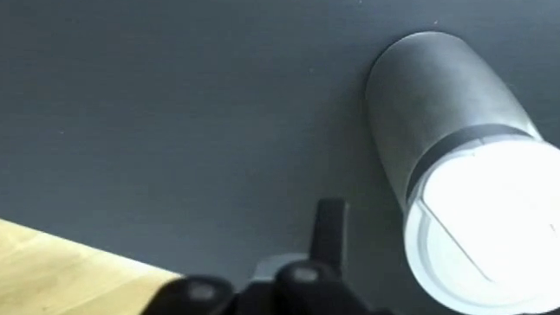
Between the lid at pixel [504, 222] and pixel [360, 222], the one that comes first in depth is the lid at pixel [504, 222].
As far as I can tell, pixel [174, 249] is 55 centimeters from the camera.
From the viewpoint of this photo, pixel [503, 126] is 29 centimeters away.
